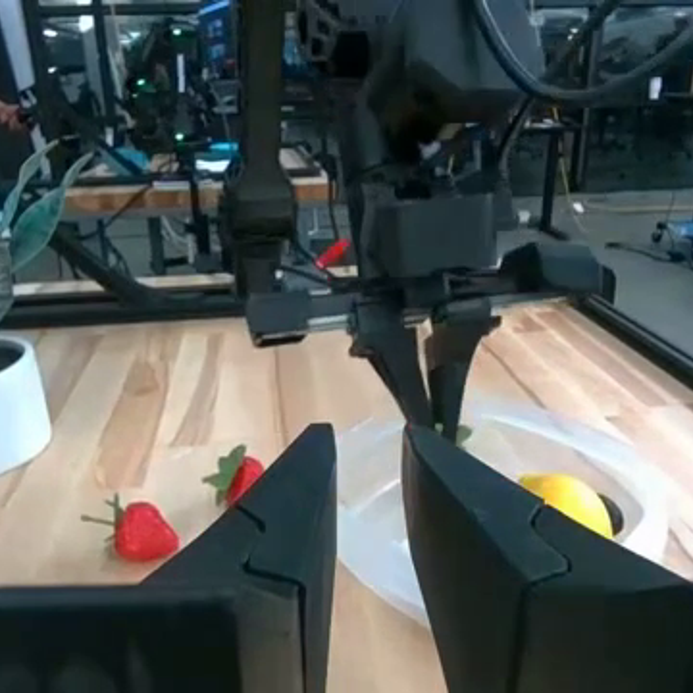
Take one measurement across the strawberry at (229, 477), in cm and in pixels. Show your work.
True size ~ 3.1 cm
Edges: (217, 492), (250, 456)
Size in pixels = sqrt((250 - 217)**2 + (492 - 456)**2) = 49 px
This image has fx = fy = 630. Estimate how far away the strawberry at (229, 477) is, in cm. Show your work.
Depth = focal length * true size / size in pixels = 630 * 3.1 / 49 = 39.9 cm
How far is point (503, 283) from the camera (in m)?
0.33
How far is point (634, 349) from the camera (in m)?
0.61
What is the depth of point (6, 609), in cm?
3.4
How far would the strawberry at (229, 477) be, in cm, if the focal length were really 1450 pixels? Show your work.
Depth = focal length * true size / size in pixels = 1450 * 3.1 / 49 = 91.7 cm
